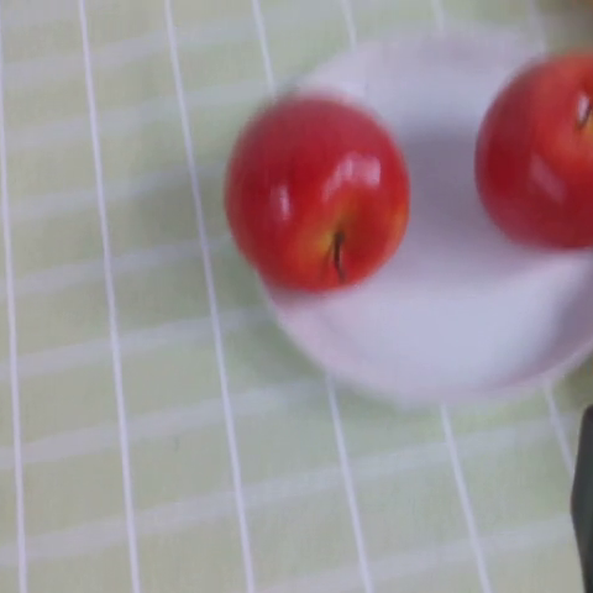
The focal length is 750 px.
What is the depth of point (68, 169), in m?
0.389
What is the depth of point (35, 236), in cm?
37.8
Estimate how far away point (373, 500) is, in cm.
32.7
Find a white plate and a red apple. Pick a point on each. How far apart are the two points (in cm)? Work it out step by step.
White plate: pixel (471, 315), depth ~ 34.9 cm
Red apple: pixel (575, 148), depth ~ 29.2 cm
Difference in the image plane ~ 7.2 cm
Depth difference = 34.9 - 29.2 = 5.7 cm
Total distance = sqrt(difference in the image plane**2 + depth difference**2) = sqrt(7.2**2 + 5.7**2) = 9.2 cm
